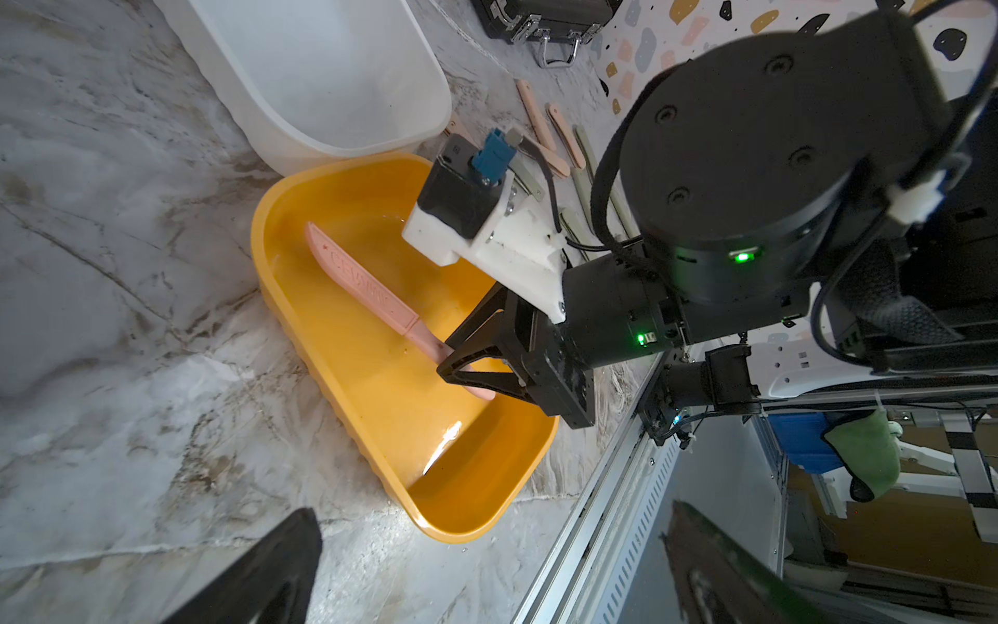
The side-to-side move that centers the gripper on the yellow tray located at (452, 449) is 0.034 meters left.
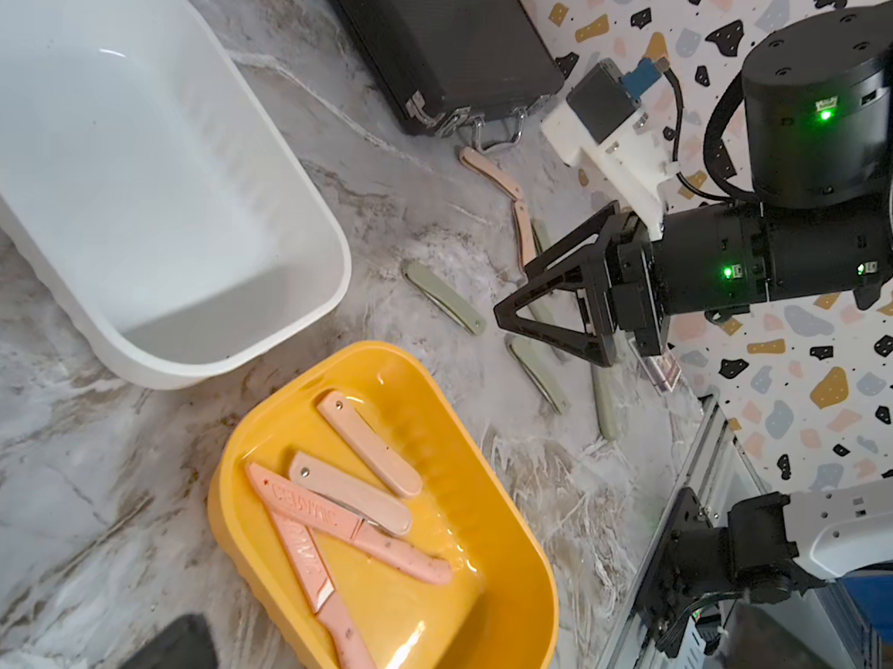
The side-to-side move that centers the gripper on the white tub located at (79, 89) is 0.251 meters left.
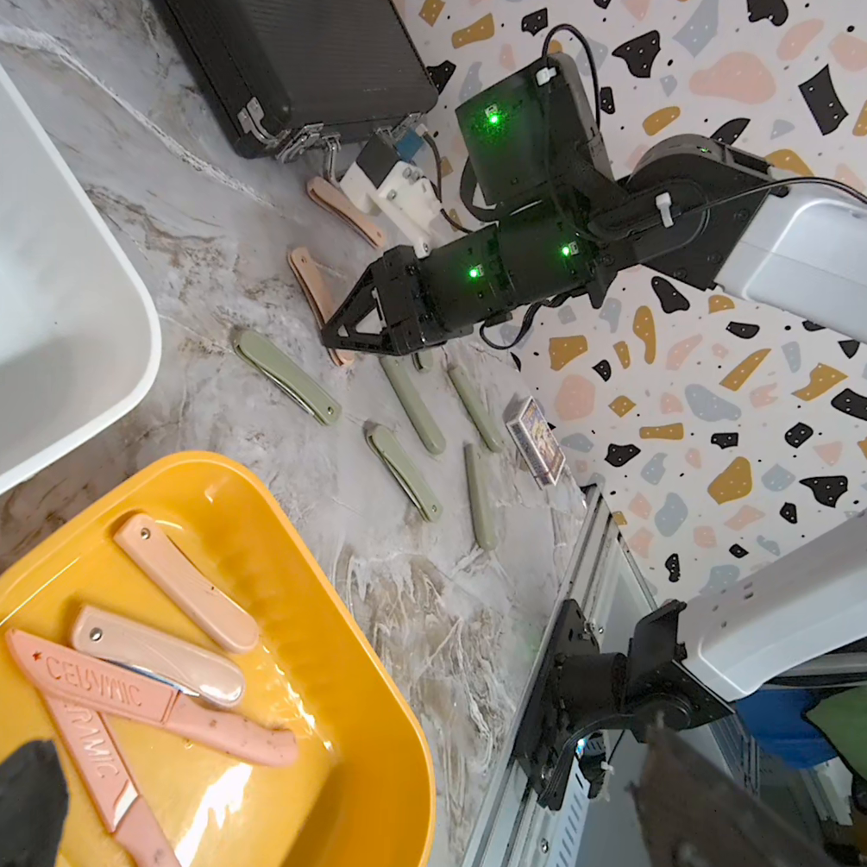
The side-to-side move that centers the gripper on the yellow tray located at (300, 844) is 0.028 meters left.
